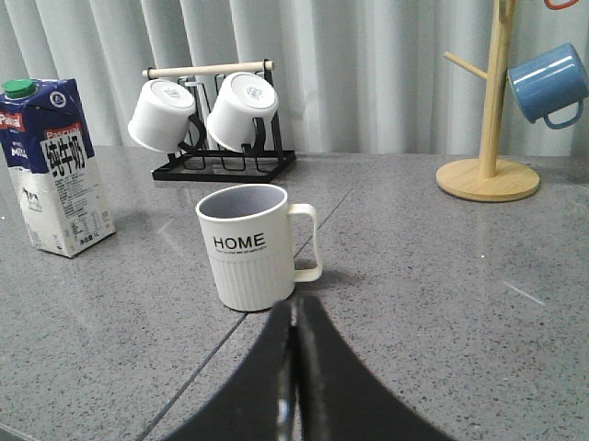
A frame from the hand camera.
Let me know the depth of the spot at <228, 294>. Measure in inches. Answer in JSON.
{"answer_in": 16.1}
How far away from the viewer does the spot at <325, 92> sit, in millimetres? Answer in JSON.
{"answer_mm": 778}
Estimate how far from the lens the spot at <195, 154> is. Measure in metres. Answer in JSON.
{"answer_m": 0.869}
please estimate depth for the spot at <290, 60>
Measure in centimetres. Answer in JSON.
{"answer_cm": 79.6}
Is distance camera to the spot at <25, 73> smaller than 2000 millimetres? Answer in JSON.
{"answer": true}
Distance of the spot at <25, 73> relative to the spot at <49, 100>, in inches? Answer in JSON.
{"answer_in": 27.5}
